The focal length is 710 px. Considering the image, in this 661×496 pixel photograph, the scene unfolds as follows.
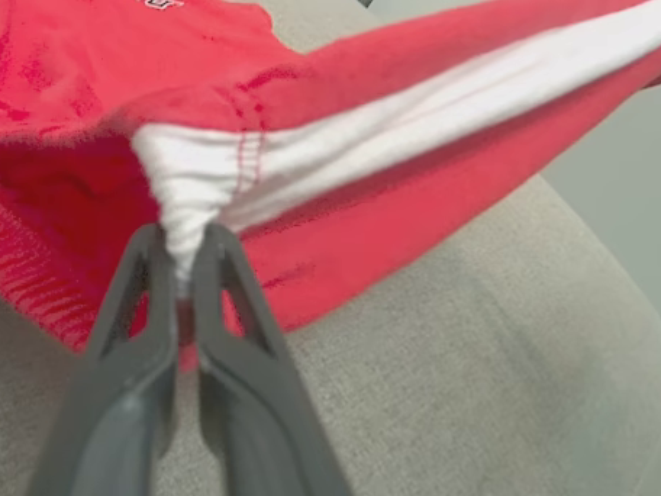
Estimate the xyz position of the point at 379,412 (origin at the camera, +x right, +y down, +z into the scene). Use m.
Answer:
(0.017, 0.063, 0.286)

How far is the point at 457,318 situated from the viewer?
37.1cm

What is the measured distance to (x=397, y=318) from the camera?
332mm

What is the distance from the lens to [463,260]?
41.5 centimetres

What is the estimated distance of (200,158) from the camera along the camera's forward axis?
0.111m

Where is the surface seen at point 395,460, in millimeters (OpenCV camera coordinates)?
(22, 78, 276)

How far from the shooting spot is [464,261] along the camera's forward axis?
1.362 feet

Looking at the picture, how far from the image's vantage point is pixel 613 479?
369mm

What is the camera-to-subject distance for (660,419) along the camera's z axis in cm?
44.7

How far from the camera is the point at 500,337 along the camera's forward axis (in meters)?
0.392

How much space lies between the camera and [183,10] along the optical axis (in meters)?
0.342

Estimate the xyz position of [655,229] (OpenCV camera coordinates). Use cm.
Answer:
(50.5, -3.1, 122.1)
